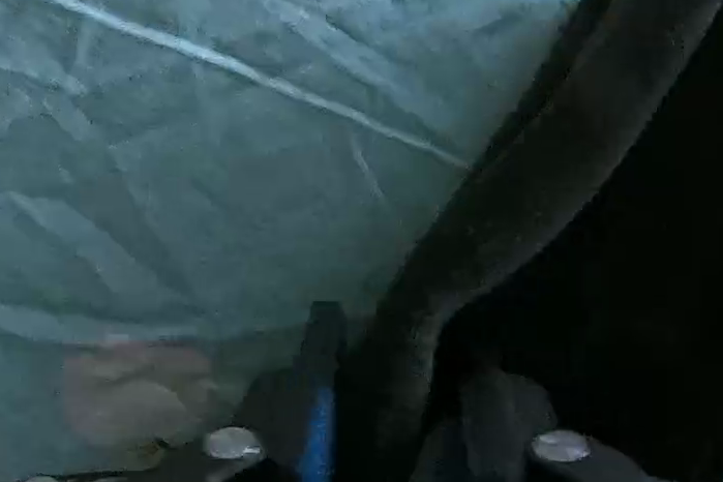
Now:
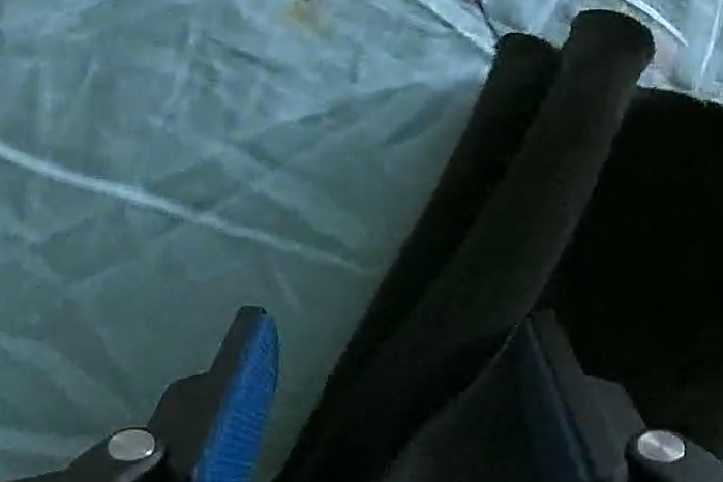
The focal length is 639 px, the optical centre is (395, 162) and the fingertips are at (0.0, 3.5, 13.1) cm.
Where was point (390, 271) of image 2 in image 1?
[477, 162]
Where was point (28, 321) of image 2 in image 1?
[55, 180]
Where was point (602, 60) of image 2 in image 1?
out of view
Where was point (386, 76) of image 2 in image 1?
out of view
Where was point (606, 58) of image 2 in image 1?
out of view
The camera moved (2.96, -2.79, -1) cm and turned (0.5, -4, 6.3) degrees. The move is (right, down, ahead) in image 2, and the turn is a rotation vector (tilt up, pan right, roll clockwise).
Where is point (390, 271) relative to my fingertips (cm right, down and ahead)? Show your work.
Match in image 1: (477, 162)
Lens distortion: small
With the camera's turn undone = (477, 162) rotated by (-0.5, 4, -6.3) degrees = (523, 156)
Parallax in x = 523 − 390 = 133 px
Pixels from centre = 523 − 395 = 128 px
Depth = (focal length × move right − pixels from centre × move ahead) ÷ parallax = (639 × 2.96 − 128 × (-1)) ÷ 133 = (1891.44 − (-128)) ÷ 133 = 2019.44 ÷ 133 = 15.2 cm
Right of the camera = (x − centre x) × depth ÷ focal length = (390 − 395) × 15.2 ÷ 639 = -0.1 cm
Down from the camera = (y − centre y) × depth ÷ focal length = (271 − 162) × 15.2 ÷ 639 = 2.6 cm
Offset = (right, down, depth) − fingertips = (-0.1, 2.6, 15.2) − (0.0, 3.5, 13.1) = (-0.1, -0.9, 2.1) cm
Between the fingers? no
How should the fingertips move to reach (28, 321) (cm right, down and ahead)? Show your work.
Match in image 1: (55, 180)
Lens distortion: too large to triangulate
Depth ≈ 13.9 cm
Right of the camera ≈ -9.3 cm
Down from the camera ≈ 4.0 cm
Offset = (right, down, depth) − fingertips = (-9.3, 4.0, 13.9) − (0.0, 3.5, 13.1) = (-9.3, 0.5, 0.8) cm
Between the fingers? no
